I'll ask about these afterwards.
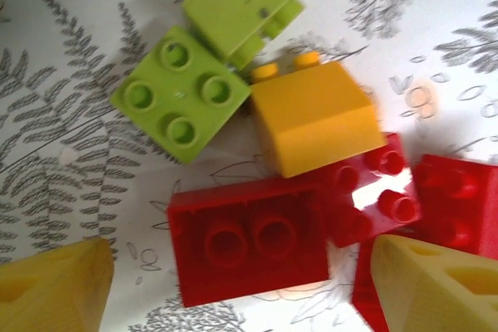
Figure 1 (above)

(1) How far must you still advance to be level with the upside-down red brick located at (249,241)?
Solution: 0.4 in
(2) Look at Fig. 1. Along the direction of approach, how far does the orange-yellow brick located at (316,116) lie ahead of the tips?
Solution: 0.6 in
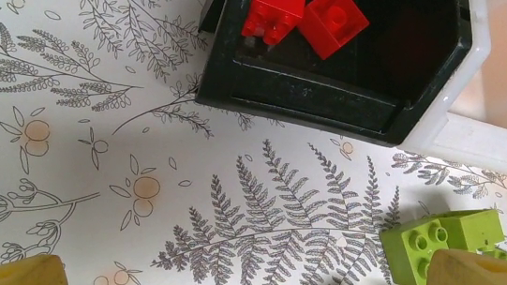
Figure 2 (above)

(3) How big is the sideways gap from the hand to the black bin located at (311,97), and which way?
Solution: 1.3 in to the right
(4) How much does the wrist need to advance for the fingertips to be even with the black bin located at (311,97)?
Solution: 4.1 in
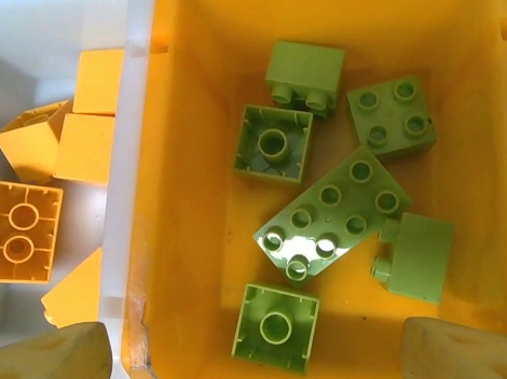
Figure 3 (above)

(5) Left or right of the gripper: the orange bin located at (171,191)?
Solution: Left
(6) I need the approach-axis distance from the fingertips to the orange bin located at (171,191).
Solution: 2.4 in
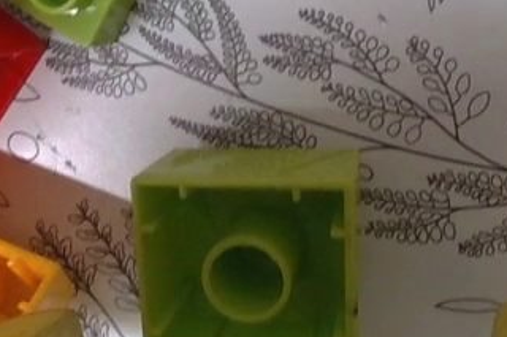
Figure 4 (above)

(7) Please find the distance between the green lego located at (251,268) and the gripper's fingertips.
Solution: 0.5 in
